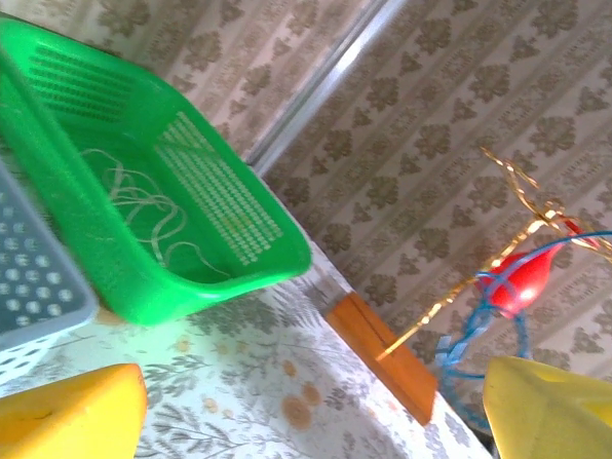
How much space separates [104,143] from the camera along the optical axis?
0.532 metres

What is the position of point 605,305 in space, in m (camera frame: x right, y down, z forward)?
(0.481, 0.122, 0.633)

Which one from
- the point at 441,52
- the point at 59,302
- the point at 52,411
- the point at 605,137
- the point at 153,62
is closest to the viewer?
the point at 52,411

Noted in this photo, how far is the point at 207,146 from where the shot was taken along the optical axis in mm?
567

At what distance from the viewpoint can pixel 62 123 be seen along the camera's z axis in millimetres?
498

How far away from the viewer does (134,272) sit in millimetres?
314

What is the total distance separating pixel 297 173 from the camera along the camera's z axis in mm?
890

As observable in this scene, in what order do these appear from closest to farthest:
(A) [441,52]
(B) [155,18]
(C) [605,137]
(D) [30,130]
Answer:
1. (D) [30,130]
2. (B) [155,18]
3. (C) [605,137]
4. (A) [441,52]

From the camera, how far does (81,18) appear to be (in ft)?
1.538

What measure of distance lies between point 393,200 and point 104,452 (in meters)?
0.752

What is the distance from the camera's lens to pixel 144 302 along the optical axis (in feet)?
1.085

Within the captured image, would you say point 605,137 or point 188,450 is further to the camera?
point 605,137

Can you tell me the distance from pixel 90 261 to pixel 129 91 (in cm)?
30.3

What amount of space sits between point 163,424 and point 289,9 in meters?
0.629

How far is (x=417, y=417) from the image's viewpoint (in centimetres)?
57.2

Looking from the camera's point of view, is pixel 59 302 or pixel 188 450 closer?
pixel 59 302

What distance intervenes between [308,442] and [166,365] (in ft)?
0.545

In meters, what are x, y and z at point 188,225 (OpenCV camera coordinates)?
(-0.155, -0.005, 0.528)

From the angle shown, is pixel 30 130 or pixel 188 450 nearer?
pixel 188 450

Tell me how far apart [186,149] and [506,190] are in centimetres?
53.9

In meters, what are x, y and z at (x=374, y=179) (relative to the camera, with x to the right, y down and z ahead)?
(0.138, -0.101, 0.808)

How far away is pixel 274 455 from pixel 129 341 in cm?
16.8

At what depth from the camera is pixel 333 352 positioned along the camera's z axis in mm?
556
